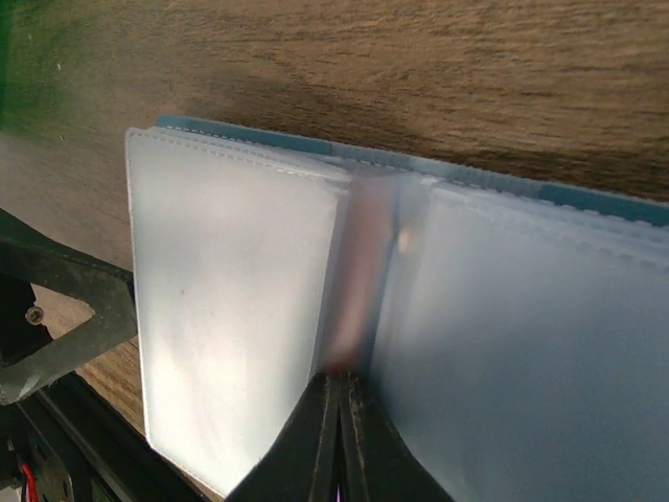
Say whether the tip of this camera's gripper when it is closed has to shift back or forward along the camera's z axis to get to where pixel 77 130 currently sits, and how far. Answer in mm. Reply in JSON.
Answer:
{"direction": "forward", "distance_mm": 72}

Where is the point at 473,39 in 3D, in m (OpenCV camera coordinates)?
(0.024, -0.036, 0.070)

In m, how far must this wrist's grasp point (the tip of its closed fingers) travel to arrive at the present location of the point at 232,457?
0.033

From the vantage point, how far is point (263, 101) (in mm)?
101

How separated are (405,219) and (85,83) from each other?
0.484ft

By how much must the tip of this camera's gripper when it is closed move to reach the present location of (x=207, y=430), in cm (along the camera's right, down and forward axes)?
(-3.4, 1.2, 0.9)

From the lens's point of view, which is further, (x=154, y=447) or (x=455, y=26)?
(x=154, y=447)

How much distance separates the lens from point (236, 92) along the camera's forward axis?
0.107 metres

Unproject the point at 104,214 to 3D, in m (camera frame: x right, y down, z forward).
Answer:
(-0.094, -0.015, 0.166)

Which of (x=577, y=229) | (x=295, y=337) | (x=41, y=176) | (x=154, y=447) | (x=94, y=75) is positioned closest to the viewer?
(x=577, y=229)

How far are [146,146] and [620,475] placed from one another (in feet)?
0.338

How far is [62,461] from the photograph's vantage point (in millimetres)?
228

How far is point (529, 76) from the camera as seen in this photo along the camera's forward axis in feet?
0.215

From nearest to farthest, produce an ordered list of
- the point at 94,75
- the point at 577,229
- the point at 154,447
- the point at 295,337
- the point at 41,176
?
the point at 577,229 → the point at 295,337 → the point at 154,447 → the point at 94,75 → the point at 41,176

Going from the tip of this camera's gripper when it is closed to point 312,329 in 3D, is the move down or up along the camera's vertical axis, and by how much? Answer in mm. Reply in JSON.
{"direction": "up", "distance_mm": 19}

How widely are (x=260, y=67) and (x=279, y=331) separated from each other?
64 mm

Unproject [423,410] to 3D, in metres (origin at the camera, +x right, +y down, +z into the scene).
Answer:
(0.017, 0.030, 0.078)

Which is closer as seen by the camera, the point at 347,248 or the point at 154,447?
the point at 347,248

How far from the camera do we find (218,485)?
0.109 meters

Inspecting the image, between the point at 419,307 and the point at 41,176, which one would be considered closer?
the point at 419,307

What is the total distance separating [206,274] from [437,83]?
6.1 cm

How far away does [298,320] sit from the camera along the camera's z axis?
82 millimetres

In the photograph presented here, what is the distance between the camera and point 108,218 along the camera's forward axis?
16.4 centimetres

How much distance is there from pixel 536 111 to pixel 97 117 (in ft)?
0.508

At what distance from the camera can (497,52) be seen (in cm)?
6.8

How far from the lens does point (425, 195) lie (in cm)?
7.3
